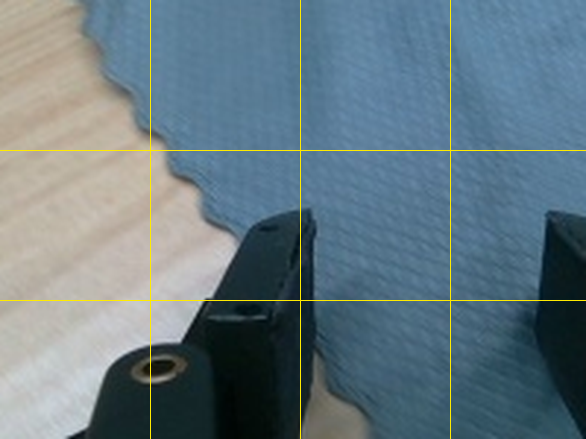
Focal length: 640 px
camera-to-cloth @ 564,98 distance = 5.1 inches
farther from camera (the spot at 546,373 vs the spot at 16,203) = the spot at 16,203
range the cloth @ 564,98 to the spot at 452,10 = 1.3 inches
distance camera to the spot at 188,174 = 5.2 inches
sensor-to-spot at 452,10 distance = 5.7 inches
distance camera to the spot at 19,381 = 4.5 inches
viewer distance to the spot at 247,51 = 5.7 inches
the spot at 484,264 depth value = 4.5 inches
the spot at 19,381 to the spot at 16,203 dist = 1.5 inches
